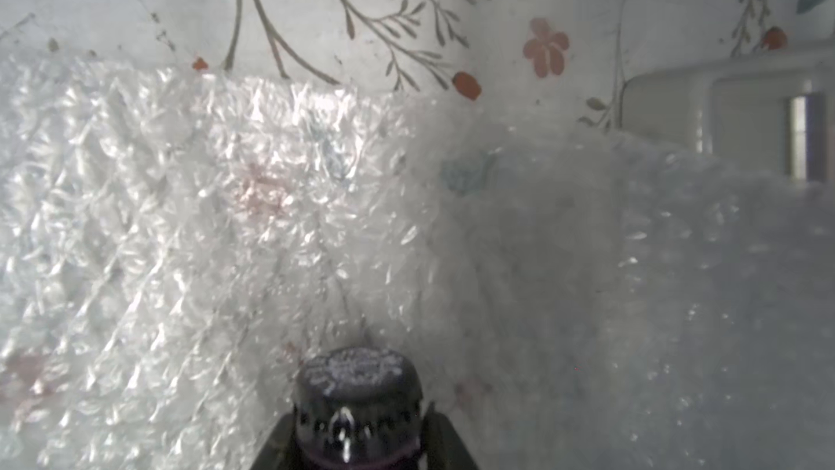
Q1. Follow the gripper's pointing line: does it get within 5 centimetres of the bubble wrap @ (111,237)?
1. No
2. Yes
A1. 1.

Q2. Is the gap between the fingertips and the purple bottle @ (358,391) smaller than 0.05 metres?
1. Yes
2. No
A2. 1.

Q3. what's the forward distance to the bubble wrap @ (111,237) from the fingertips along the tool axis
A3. 0.022 metres.

